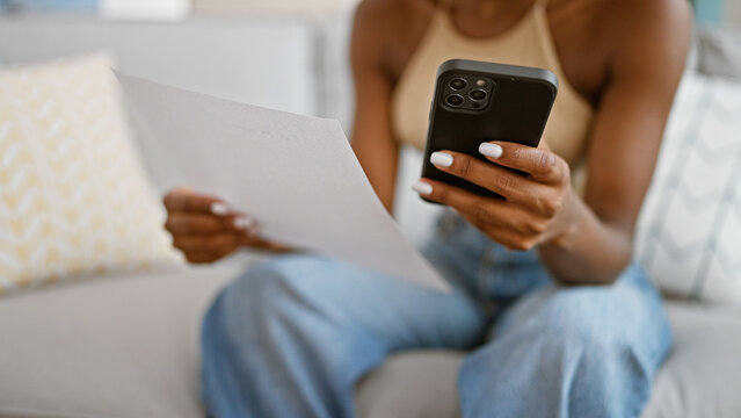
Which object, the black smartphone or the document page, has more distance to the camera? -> The document page.
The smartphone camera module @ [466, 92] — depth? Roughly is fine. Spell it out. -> Sixty centimetres.
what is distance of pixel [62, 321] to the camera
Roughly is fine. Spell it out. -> Ninety-five centimetres.
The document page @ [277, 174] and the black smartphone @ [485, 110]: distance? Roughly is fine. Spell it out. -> Eighteen centimetres.
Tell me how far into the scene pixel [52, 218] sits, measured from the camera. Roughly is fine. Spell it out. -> One hundred four centimetres.
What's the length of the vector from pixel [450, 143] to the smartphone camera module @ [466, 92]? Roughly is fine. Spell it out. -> Five centimetres.
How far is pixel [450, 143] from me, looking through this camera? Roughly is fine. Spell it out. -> Sixty-four centimetres.
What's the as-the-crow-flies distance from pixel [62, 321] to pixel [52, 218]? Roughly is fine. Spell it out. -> Fifteen centimetres.
